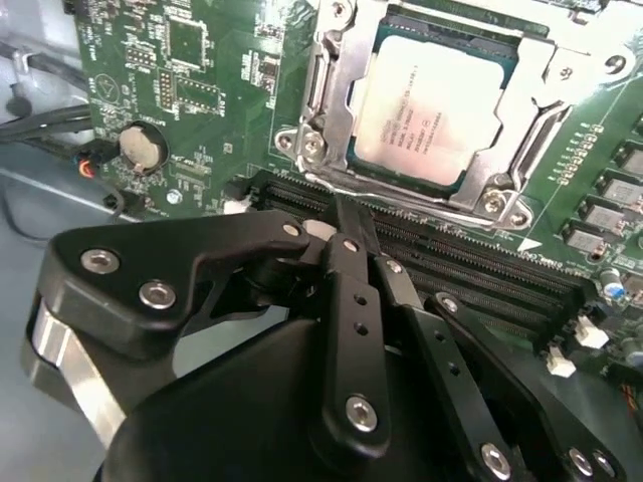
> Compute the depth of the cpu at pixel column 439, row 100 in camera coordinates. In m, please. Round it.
0.13 m.
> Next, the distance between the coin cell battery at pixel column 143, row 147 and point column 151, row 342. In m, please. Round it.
0.14 m.
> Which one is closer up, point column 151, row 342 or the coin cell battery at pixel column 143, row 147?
Point column 151, row 342.
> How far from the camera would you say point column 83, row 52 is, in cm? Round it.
17 cm.
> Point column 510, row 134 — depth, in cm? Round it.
13 cm.
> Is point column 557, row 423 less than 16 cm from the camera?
Yes.
